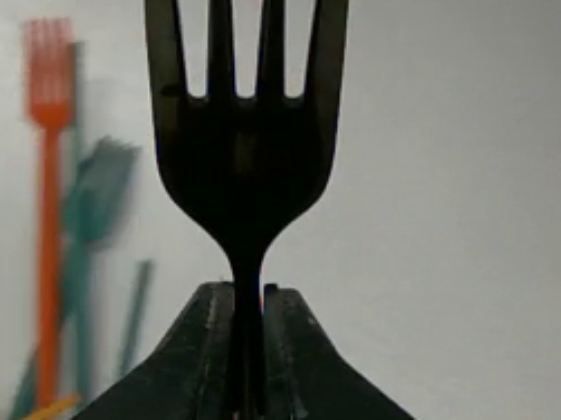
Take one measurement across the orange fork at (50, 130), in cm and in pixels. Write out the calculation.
Real span ≈ 14.1 cm
Edges: (46, 20), (58, 333)
Apparent span = √((58 − 46)² + (333 − 20)²) = 313 px
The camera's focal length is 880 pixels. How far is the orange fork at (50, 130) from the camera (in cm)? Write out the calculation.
Distance = focal length × real span / apparent span = 880 × 14.1 / 313 = 39.6 cm
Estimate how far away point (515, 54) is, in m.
0.40
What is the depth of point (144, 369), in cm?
10.3
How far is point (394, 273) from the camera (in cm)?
38.4
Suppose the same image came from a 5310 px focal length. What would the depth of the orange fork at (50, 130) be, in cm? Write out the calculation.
Distance = focal length × real span / apparent span = 5310 × 14.1 / 313 = 239.2 cm
